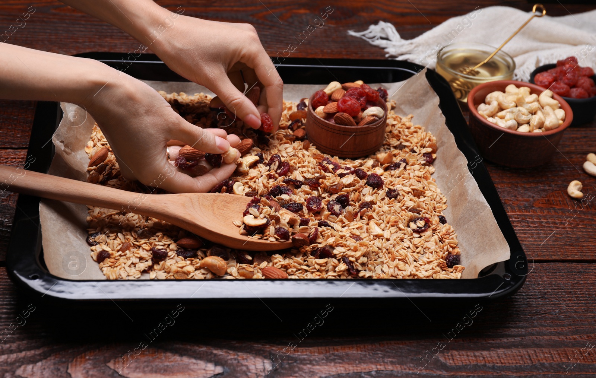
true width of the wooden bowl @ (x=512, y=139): 10 centimeters
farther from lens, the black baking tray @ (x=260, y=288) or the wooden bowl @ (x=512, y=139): the wooden bowl
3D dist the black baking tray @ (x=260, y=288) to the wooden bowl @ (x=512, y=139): 32 centimeters
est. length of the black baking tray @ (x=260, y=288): 38 centimeters
